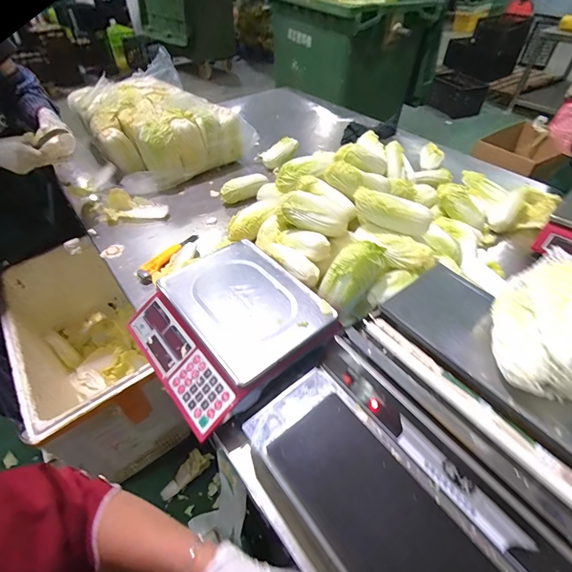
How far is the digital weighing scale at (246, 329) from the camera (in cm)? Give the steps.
Edge pixels: (185, 420), (329, 304)
Physical size ≈ 35.4 cm
Size in pixels = √((329 - 185)² + (420 - 304)²) = 185 px
Focal length ≈ 340 px
Depth = focal length · physical size / size in pixels = 340 · 35.4 / 185 = 65.1 cm
